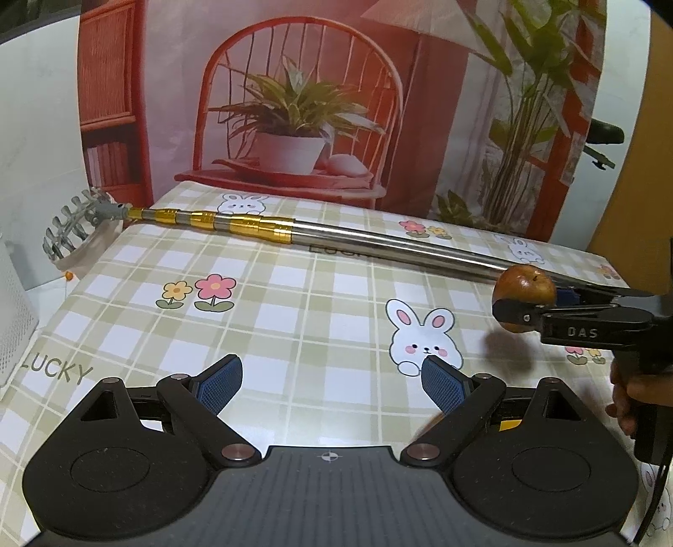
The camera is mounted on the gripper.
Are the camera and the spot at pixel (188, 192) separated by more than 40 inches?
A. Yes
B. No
B
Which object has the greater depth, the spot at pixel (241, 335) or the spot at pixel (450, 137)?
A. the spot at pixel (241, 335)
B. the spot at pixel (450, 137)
B
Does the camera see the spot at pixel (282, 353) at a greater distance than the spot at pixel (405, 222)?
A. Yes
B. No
B
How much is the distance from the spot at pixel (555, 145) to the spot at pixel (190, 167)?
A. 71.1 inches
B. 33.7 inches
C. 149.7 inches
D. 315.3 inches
B
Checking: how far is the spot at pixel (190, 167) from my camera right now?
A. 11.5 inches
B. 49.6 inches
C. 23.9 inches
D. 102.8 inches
C
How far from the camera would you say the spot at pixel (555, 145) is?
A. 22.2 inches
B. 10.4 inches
A
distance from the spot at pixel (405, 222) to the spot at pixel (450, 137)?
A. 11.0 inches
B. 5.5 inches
A
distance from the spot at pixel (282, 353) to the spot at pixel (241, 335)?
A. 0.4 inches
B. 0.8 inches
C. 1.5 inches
C
